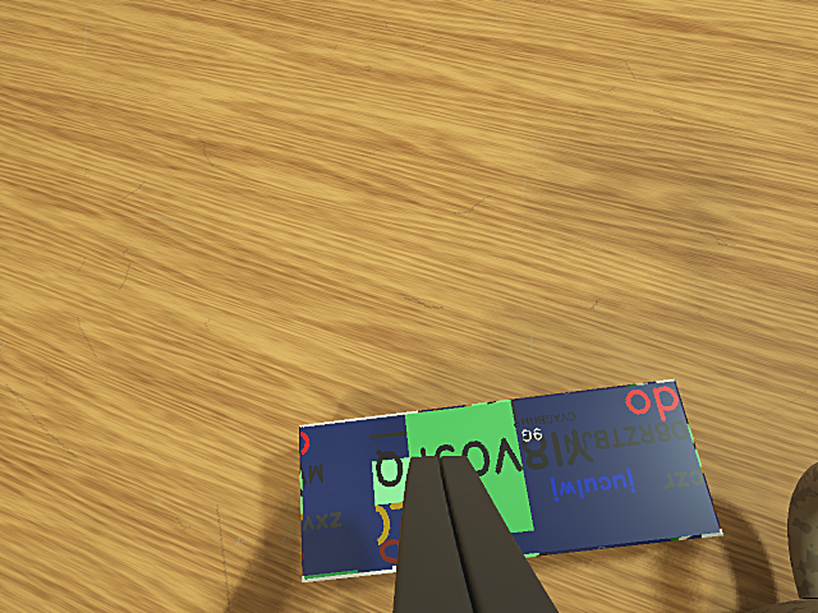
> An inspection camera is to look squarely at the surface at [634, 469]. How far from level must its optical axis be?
90°
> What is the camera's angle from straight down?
24°
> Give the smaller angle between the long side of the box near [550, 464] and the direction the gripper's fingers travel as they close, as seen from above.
5°
